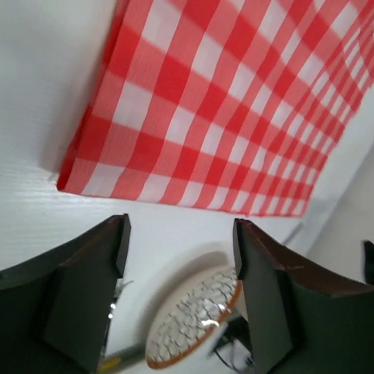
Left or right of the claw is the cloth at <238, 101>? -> Right for the cloth at <238, 101>.
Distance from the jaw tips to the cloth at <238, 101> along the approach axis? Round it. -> Close to 20 cm.
